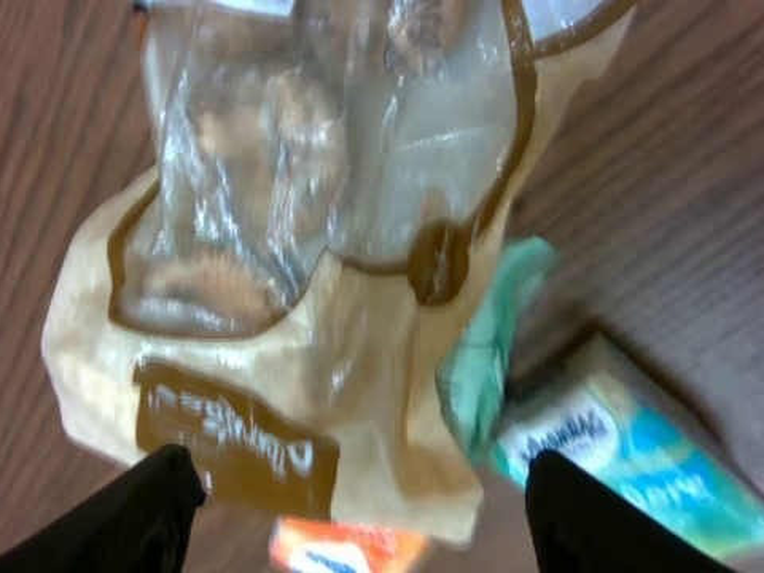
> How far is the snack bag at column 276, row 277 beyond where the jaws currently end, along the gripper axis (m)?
The forward offset of the snack bag at column 276, row 277 from the gripper's fingertips along the tool axis is 0.060 m.
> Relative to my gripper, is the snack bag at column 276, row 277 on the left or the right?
With respect to the fingers, the snack bag at column 276, row 277 is located on the left.
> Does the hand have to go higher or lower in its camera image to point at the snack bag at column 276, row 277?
From the wrist cam's viewpoint, getting the tool on the snack bag at column 276, row 277 means going up.
